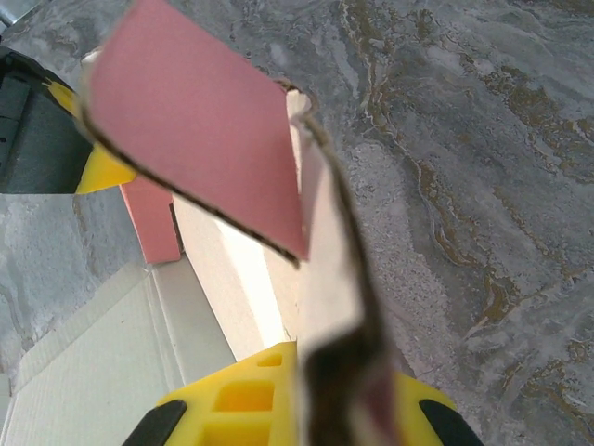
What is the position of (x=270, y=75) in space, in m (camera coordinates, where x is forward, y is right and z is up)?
(0.354, -0.027, 0.145)

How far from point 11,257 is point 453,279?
0.452 meters

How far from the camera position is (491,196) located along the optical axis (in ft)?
0.854

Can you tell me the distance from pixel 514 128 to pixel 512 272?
10.8 centimetres

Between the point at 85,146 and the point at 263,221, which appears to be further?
the point at 85,146

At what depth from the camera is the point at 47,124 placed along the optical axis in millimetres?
181

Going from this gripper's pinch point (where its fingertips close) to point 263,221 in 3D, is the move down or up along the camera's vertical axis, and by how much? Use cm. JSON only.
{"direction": "up", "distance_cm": 3.6}

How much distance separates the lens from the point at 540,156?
0.843ft

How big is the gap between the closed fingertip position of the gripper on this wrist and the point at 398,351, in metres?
0.180

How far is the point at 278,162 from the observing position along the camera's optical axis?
91 mm

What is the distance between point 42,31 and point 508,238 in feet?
2.078

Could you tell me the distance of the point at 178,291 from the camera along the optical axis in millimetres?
273

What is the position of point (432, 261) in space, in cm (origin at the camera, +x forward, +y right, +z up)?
(26.1, 9.6, -2.7)

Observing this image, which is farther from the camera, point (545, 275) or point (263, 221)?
point (545, 275)

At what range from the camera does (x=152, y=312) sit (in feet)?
0.878

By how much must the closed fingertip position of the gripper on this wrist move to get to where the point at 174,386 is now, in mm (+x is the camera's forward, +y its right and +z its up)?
(140, -82, -70)

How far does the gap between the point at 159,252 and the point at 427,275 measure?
0.637ft

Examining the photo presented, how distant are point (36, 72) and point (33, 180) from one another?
0.057m

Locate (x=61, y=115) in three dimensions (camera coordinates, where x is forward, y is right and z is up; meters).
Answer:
(0.182, -0.120, 0.055)

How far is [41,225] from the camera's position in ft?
1.307

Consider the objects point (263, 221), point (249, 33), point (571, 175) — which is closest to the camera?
point (263, 221)

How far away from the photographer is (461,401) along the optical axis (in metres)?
0.231

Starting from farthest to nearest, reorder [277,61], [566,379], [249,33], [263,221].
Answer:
[249,33] → [277,61] → [566,379] → [263,221]

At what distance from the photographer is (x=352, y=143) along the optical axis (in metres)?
0.307

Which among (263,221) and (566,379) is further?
(566,379)

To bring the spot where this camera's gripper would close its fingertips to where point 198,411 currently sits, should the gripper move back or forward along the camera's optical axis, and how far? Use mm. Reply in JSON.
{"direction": "back", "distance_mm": 32}

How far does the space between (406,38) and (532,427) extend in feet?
1.009
